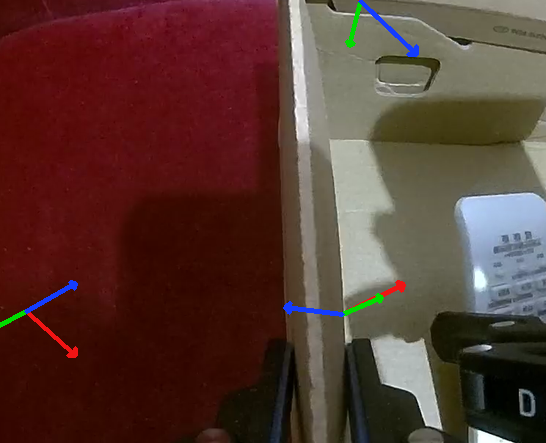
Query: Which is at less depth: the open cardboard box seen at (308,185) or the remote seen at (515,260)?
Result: The open cardboard box.
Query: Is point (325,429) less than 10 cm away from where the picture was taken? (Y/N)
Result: Y.
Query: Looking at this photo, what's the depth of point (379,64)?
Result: 19.1 cm.
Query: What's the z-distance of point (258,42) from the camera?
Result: 29.1 cm.
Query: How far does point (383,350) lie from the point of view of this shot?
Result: 19.2 cm.
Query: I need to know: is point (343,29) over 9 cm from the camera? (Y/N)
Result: Y.
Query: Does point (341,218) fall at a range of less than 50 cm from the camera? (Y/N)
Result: Y.
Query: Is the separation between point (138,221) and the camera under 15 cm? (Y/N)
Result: N.
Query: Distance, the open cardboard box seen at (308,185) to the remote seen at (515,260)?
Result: 10.0 cm.
